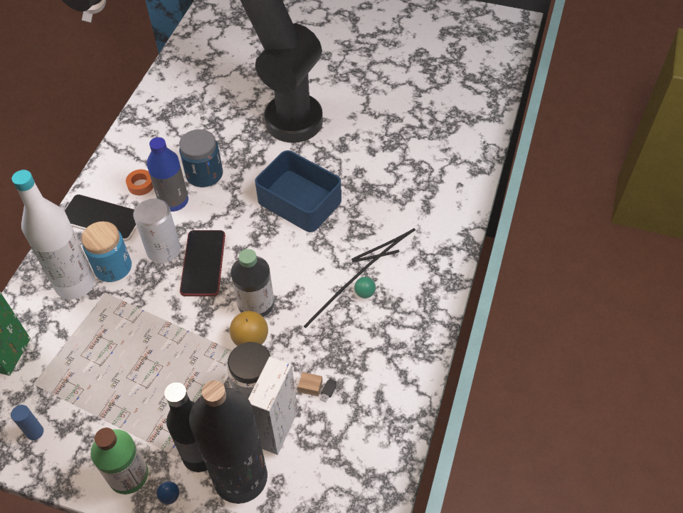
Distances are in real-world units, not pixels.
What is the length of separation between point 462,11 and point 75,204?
1.029 metres

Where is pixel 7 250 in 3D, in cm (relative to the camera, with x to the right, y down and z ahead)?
(-111.3, -2.0, 270.2)

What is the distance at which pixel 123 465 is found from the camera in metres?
1.212

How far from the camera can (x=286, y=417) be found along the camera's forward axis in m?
1.305

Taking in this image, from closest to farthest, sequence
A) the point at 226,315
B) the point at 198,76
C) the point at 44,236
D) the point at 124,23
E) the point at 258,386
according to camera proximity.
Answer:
the point at 258,386 < the point at 44,236 < the point at 226,315 < the point at 198,76 < the point at 124,23

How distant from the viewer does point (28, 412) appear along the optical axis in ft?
4.246

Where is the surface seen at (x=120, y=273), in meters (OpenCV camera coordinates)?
(-0.413, 0.033, 1.514)

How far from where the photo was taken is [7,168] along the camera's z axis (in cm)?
291.4

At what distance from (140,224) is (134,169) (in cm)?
27.5

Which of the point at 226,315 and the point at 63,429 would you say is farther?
the point at 226,315

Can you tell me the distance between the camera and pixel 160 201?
4.866ft

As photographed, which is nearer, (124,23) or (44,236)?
(44,236)

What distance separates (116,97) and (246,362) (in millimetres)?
2119

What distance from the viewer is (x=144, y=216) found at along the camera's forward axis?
146.3 cm

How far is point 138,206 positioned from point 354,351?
0.473 m

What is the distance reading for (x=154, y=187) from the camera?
5.187 feet

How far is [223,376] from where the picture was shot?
55.59 inches
